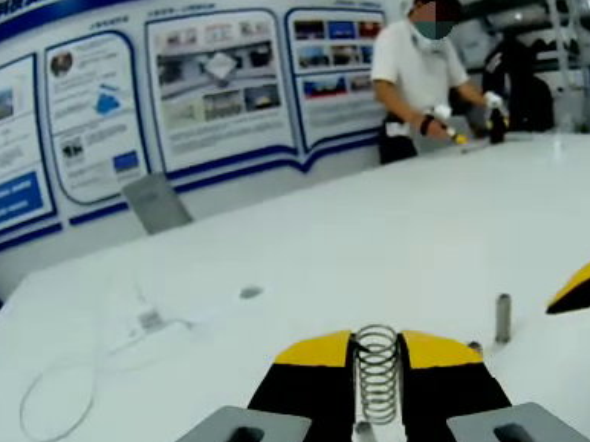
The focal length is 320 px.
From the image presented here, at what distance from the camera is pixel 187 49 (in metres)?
1.859

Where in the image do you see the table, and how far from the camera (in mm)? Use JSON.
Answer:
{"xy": [437, 205], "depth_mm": 694}

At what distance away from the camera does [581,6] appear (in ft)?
5.492

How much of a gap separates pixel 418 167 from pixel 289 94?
1400 millimetres

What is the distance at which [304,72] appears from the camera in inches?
87.28

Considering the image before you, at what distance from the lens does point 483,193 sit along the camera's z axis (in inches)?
27.27

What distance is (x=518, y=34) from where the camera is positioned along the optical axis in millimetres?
2612

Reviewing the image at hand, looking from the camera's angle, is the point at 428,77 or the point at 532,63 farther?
the point at 532,63

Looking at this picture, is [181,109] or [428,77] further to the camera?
[181,109]

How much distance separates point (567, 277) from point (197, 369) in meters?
0.477

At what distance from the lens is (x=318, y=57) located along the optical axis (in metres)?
2.227

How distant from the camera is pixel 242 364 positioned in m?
0.351

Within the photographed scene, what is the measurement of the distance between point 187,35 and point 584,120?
10.340 feet

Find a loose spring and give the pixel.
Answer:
[376,375]

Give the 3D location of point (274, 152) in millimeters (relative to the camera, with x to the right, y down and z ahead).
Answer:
(-153, -479, 2265)

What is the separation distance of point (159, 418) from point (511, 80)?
2.654 meters

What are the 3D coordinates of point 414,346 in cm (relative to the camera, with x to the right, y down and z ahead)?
(3.4, 3.9, 8.9)

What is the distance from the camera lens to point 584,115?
5.863 feet

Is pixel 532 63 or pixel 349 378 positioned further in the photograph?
pixel 532 63
